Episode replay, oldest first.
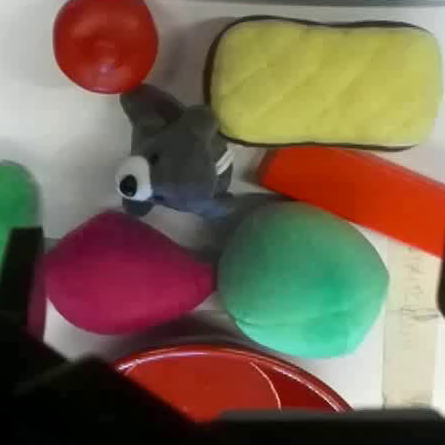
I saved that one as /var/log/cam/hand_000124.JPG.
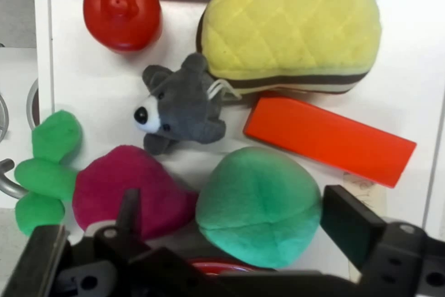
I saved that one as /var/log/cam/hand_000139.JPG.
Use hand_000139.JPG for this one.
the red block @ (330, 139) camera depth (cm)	19
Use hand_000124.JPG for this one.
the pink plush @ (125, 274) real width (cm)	6
